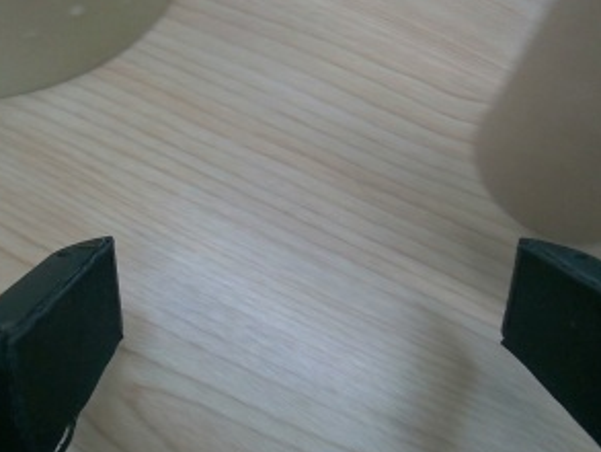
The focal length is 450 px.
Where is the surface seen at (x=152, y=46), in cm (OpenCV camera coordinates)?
(-5.0, -6.1, 14.8)

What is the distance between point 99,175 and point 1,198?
0.087ft

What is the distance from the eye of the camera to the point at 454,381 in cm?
11.2

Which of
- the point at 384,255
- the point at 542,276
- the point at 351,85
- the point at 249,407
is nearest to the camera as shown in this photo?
the point at 542,276

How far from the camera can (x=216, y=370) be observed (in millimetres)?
106

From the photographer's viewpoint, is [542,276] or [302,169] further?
[302,169]

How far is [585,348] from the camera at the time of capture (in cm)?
7.3

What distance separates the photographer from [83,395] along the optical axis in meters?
0.071

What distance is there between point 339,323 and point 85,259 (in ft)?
0.212

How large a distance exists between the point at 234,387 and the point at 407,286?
0.052 m

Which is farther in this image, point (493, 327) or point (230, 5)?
point (230, 5)

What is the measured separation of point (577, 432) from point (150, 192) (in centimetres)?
12.5

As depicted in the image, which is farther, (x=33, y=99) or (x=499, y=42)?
(x=499, y=42)

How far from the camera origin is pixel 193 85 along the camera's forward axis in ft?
0.468

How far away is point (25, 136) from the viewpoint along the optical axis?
0.126 m

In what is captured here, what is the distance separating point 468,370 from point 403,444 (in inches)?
0.99

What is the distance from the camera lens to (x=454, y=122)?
0.149 metres

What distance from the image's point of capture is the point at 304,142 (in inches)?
5.43

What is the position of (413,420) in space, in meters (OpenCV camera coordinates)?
(0.027, 0.046, 0.107)

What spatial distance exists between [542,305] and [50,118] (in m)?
0.137

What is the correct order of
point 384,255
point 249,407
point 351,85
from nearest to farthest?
point 249,407 → point 384,255 → point 351,85

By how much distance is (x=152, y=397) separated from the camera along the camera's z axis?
10.1cm

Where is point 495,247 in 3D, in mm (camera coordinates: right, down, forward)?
(55, 6, 130)
